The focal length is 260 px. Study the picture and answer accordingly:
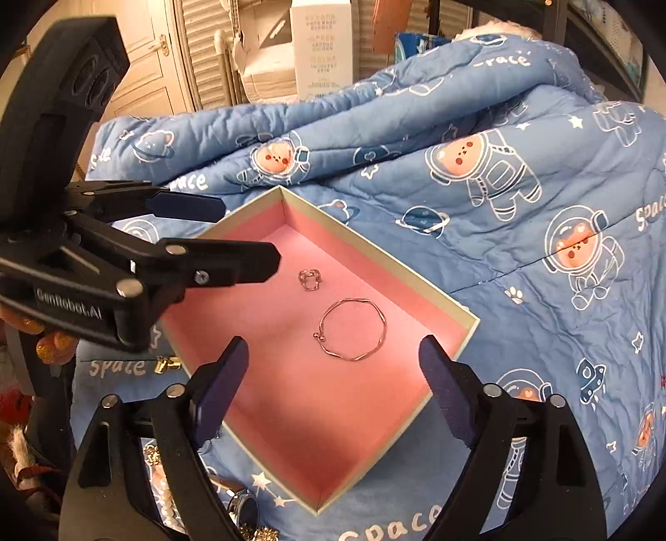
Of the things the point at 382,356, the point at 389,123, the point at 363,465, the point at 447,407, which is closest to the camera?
the point at 447,407

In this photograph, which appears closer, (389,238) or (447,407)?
(447,407)

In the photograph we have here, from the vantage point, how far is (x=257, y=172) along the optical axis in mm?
264

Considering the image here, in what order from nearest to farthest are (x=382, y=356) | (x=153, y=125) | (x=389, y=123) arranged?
1. (x=382, y=356)
2. (x=389, y=123)
3. (x=153, y=125)

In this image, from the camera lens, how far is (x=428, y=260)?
227 millimetres

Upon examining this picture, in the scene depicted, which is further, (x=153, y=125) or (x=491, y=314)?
(x=153, y=125)

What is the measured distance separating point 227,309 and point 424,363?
0.533ft

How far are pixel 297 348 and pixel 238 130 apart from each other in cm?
24.4

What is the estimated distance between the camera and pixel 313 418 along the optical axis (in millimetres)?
153

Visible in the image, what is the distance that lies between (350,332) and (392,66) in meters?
0.358

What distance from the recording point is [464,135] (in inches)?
9.79

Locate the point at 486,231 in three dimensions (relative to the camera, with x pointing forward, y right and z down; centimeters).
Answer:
(21.4, 15.0, -3.6)

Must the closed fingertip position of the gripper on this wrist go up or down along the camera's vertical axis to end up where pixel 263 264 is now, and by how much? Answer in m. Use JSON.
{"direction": "up", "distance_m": 0.038}

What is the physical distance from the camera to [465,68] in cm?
19.1

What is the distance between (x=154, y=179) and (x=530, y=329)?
0.442 metres

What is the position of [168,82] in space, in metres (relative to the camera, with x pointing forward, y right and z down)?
(1.234, -1.224, -1.393)

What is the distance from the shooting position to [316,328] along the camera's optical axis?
7.58 inches

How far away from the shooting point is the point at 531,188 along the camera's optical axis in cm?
16.7

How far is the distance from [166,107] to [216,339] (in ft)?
7.008

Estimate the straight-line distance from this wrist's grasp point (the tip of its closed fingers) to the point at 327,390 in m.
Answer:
0.060

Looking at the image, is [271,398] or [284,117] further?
[284,117]

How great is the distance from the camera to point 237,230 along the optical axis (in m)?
0.215

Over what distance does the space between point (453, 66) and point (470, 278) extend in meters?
0.274

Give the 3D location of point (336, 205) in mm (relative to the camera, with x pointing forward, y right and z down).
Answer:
(270, 4, -67)

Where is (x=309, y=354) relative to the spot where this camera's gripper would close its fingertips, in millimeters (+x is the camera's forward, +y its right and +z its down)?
(52, -18, 27)

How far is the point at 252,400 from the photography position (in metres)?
0.159

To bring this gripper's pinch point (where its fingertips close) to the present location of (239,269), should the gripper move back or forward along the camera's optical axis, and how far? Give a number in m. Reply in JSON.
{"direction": "back", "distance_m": 0.031}
